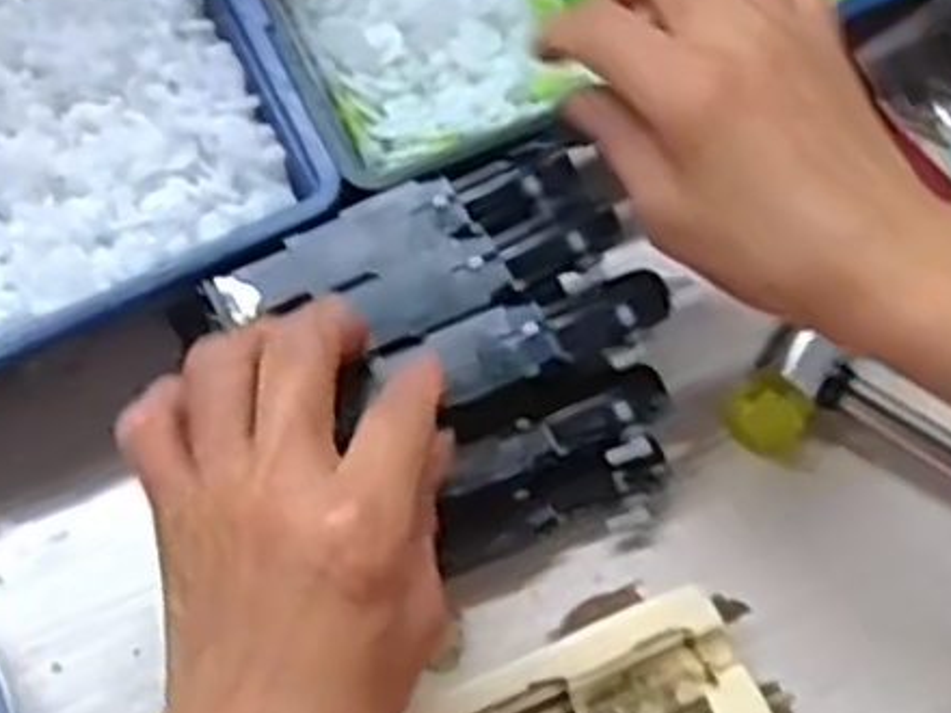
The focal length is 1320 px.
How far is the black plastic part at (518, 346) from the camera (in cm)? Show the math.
Edges: (372, 389), (668, 289)
Actual span ≈ 9.1 cm
Apparent span = sqrt((668 - 372)^2 + (389 - 289)^2) = 312 px
Depth = focal length * actual span / apparent span = 1320 * 9.1 / 312 = 38.5 cm
